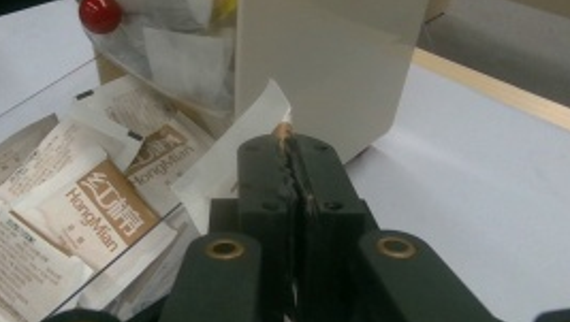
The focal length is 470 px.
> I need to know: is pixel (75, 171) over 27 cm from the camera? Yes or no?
no
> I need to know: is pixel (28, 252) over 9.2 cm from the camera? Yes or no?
yes
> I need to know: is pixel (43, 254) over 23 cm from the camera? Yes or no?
no
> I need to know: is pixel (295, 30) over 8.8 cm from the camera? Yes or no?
yes
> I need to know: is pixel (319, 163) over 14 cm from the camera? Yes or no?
no
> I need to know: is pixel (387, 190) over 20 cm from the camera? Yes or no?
yes
